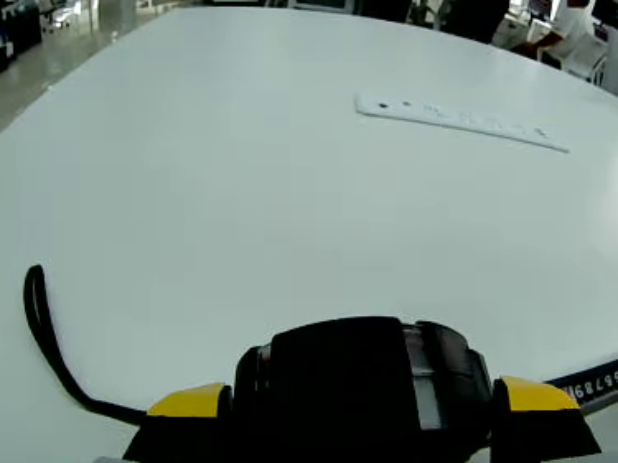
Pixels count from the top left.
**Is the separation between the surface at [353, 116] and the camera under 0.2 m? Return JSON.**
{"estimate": false}

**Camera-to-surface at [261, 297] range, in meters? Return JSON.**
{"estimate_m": 0.192}

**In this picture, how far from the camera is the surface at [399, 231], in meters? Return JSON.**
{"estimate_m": 0.235}

